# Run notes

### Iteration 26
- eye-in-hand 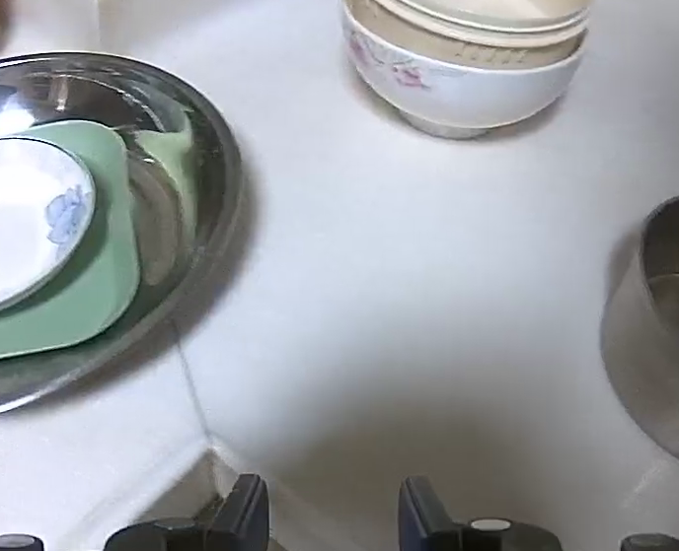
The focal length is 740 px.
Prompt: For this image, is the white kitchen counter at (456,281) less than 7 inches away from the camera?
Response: No

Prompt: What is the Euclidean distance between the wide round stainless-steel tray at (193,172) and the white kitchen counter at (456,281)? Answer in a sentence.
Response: distance from the wide round stainless-steel tray at (193,172) to the white kitchen counter at (456,281) is roughly 4.7 inches

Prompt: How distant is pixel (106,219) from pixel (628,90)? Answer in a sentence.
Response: The actual distance between pixel (628,90) and pixel (106,219) is close to 12.6 inches.


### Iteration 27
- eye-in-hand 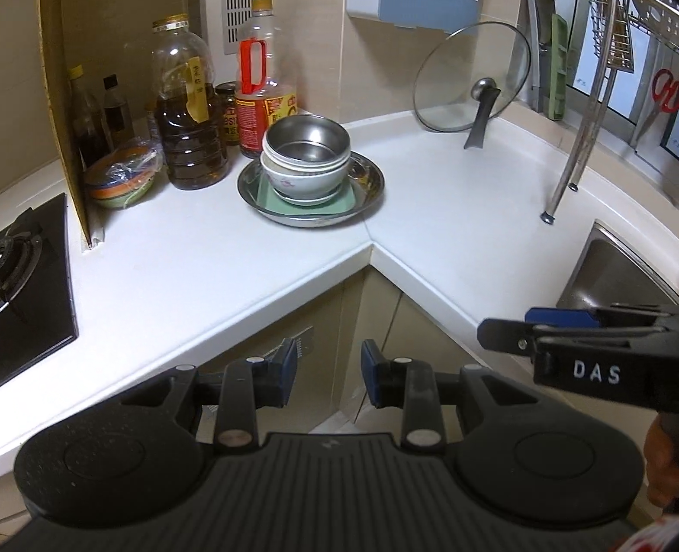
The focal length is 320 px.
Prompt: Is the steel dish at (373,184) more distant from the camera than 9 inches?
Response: Yes

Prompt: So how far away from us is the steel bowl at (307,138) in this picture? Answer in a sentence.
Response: Relative to the camera, the steel bowl at (307,138) sits at a depth of 17.1 inches.

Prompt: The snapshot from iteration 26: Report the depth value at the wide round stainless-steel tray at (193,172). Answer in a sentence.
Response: The range from the camera to the wide round stainless-steel tray at (193,172) is 12.0 inches.

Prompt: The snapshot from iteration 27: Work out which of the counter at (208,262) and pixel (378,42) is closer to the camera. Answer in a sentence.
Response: Between the counter at (208,262) and pixel (378,42), the one closer to the camera is the counter at (208,262).

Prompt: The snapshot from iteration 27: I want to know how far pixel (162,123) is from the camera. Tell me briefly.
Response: The camera is separated from pixel (162,123) by 15.4 inches.

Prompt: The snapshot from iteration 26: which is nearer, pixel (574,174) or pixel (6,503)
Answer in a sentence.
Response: Between pixel (574,174) and pixel (6,503), the lens is nearest to pixel (6,503).

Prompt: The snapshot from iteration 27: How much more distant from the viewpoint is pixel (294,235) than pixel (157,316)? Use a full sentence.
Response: The depth of pixel (294,235) minus the depth of pixel (157,316) comes out to 3.8 inches.

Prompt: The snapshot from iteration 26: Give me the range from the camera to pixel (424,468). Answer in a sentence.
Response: From where the picture was taken, pixel (424,468) is about 9.8 inches away.

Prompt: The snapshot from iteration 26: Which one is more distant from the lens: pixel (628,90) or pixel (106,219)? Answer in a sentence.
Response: Given pixel (628,90) and pixel (106,219), the farther one from the lens is pixel (628,90).

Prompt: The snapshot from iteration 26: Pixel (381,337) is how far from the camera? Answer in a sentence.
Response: Seen from the camera, pixel (381,337) lies at a depth of 11.3 inches.

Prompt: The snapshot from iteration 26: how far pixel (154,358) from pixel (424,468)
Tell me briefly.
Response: Between pixel (154,358) and pixel (424,468), the distance is 4.3 inches.

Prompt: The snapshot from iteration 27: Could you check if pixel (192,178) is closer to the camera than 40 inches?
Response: Yes

